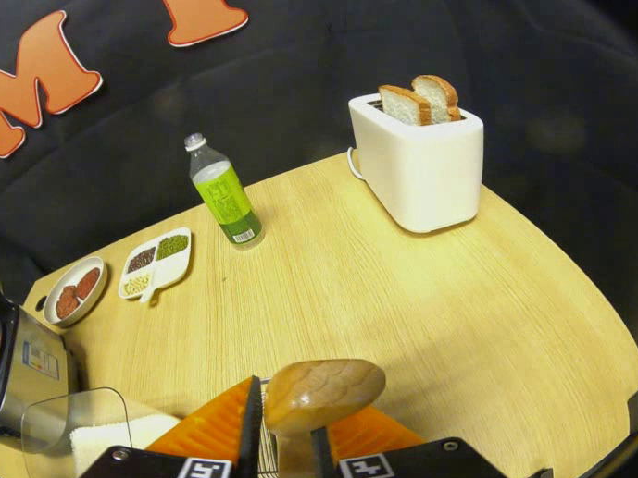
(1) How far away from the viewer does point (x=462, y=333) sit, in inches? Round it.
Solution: 10
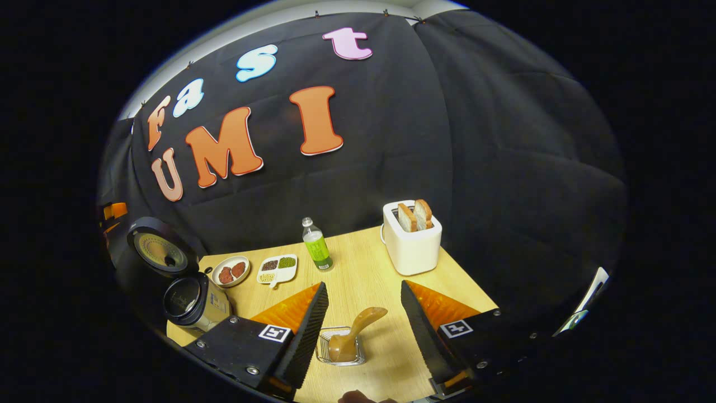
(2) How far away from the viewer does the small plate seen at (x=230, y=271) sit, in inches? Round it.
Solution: 22
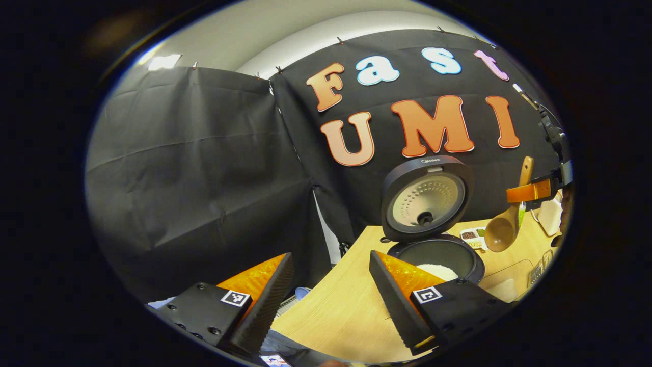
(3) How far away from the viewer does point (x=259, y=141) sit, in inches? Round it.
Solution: 33
